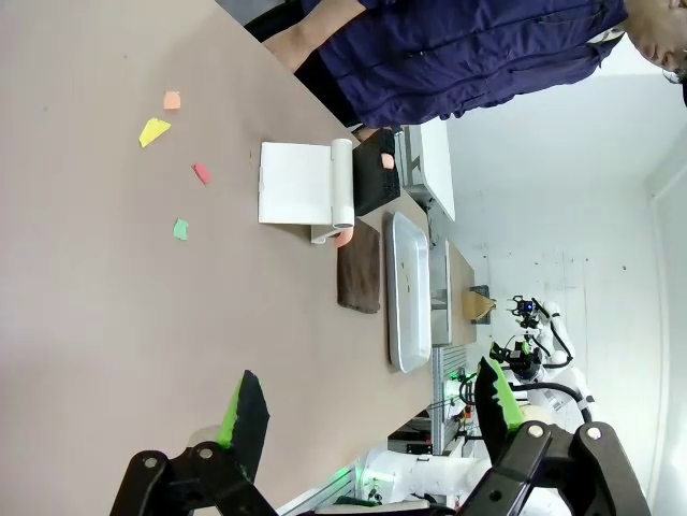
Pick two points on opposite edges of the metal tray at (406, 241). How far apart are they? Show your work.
Actual span ≈ 36.7 cm
Edge pixels: (405, 217), (411, 369)
Apparent span = sqrt((411 - 405)^2 + (369 - 217)^2) = 152 px
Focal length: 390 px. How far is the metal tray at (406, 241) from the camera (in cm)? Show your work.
Depth = focal length * actual span / apparent span = 390 * 36.7 / 152 = 94.2 cm
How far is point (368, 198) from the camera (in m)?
0.446
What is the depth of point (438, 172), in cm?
154.6
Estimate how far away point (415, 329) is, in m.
0.996
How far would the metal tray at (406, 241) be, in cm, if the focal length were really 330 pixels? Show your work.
Depth = focal length * actual span / apparent span = 330 * 36.7 / 152 = 79.7 cm
